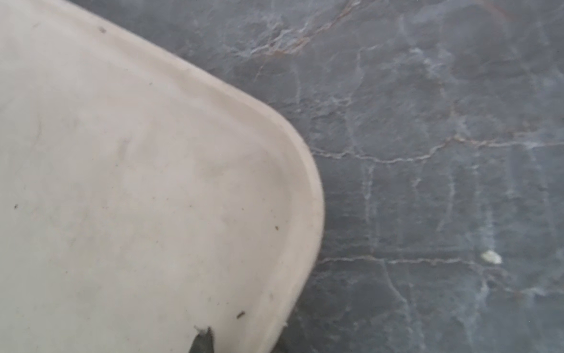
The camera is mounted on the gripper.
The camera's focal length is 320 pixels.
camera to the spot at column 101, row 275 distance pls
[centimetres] 10 cm
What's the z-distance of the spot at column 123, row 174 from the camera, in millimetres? 109 mm
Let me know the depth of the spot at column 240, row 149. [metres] 0.11 m
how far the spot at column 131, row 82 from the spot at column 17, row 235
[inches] 3 in
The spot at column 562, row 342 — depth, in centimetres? 10 cm
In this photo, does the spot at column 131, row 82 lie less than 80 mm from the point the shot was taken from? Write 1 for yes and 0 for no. 0
